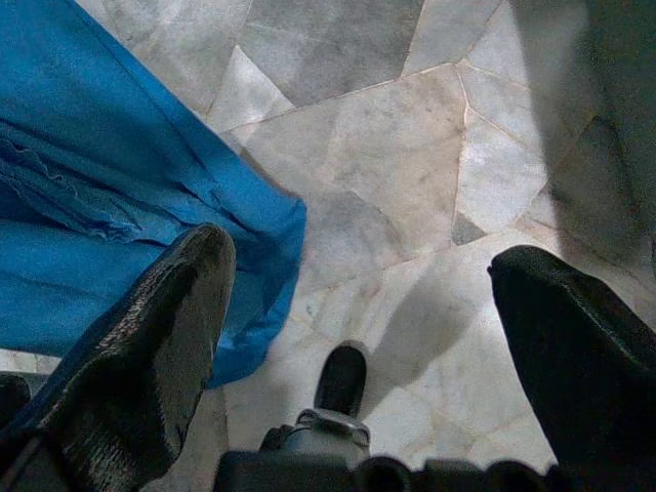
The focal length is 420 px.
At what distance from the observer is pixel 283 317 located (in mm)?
680

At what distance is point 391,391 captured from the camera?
0.654 m

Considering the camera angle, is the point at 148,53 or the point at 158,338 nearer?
the point at 158,338

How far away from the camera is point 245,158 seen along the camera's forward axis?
73.2 centimetres

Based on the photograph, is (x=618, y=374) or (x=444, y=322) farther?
(x=444, y=322)

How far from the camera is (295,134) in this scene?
73.6 cm

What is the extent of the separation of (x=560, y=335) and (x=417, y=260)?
2.026 feet

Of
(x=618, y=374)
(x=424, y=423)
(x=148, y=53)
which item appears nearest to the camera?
(x=618, y=374)

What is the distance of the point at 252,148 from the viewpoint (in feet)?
2.418

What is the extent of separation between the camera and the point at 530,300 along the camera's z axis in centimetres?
8.6

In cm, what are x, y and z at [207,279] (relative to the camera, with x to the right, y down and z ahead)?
(-2.5, 0.7, 8.3)

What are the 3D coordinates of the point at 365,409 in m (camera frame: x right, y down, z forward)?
(0.055, 0.265, 0.652)

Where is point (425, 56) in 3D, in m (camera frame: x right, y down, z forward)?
(0.173, -0.337, 0.745)

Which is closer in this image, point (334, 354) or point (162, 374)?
point (162, 374)

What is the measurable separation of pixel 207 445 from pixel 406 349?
14.04 inches

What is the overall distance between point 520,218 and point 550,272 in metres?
0.668

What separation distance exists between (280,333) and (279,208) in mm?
205

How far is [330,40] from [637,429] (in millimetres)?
811

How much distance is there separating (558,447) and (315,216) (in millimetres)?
638

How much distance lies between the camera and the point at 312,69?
0.757 meters

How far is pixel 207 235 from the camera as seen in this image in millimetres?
87

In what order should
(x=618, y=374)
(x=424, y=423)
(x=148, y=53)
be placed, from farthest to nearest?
(x=148, y=53), (x=424, y=423), (x=618, y=374)

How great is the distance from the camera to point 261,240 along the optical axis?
2.217 feet
